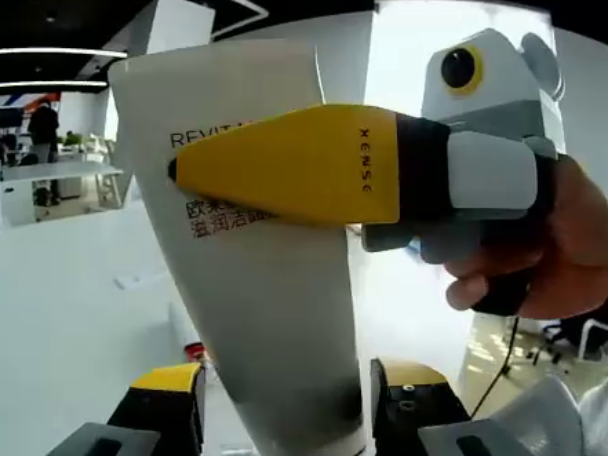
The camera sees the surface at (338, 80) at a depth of 260.0 centimeters.
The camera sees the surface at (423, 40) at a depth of 208.8 centimeters.
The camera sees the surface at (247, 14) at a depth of 280.8 centimeters.
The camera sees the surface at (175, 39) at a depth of 222.1 centimeters.
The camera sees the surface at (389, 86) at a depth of 236.3 centimeters.
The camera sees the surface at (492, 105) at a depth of 10.2 centimeters.
